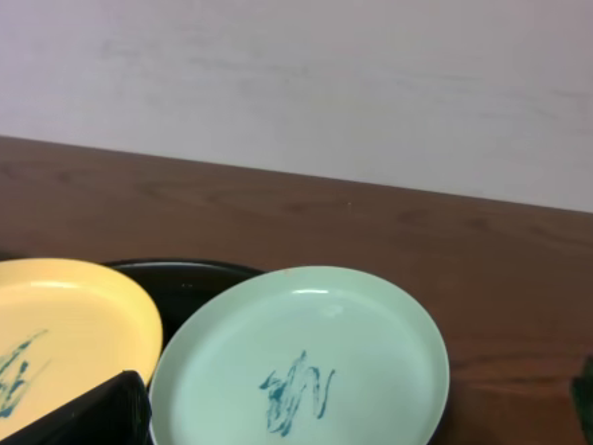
Q: If the gripper were to line up with the blue scribble at column 11, row 385, would it shift left or right?
A: Left.
Q: In the direction the fingers point, how far is the blue scribble at column 11, row 385 ahead of the jaws, in cm?
A: 12.8 centimetres.
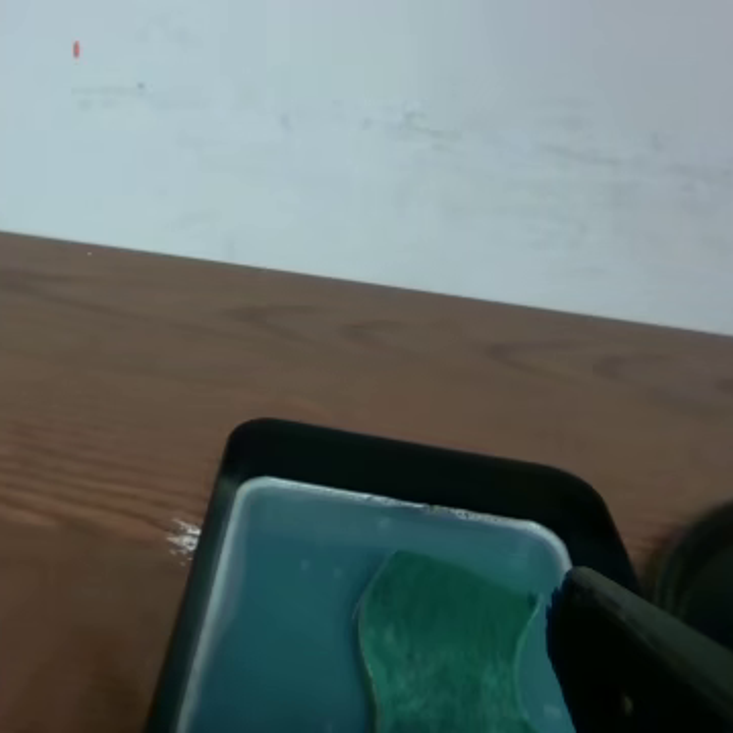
Q: If the gripper were to line up with the green sponge, would it shift left or right?
A: Right.
Q: In the direction the fingers point, how far is the green sponge ahead of the jaws, in cm?
A: 12.0 centimetres.
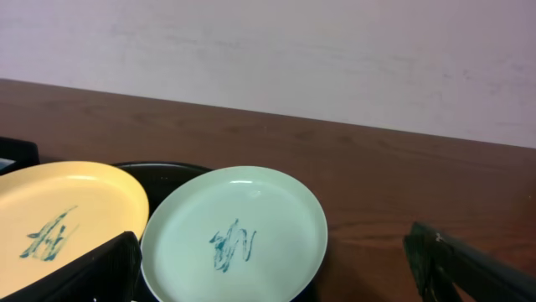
Q: If the gripper were to line up with the blue scribble at column 48, row 237, would it shift left or right?
A: Left.
Q: In the direction the fingers point, how far is the scribbled mint-blue plate at column 235, row 238 ahead of the jaws, in cm?
A: 14.2 centimetres.
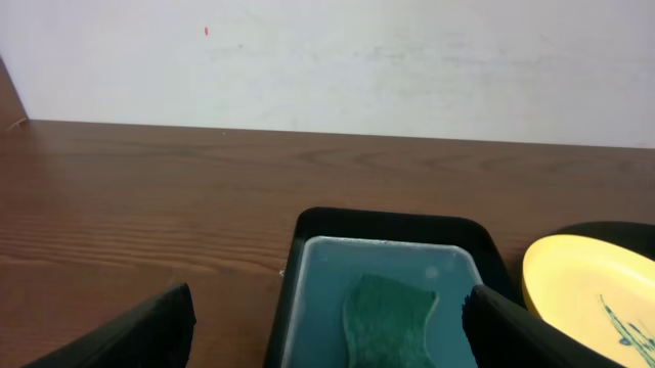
Q: If the gripper were to line up with the green sponge, would it shift left or right?
A: Right.
Q: In the direction the fingers point, how far is the green sponge ahead of the jaws, in cm?
A: 11.7 centimetres.
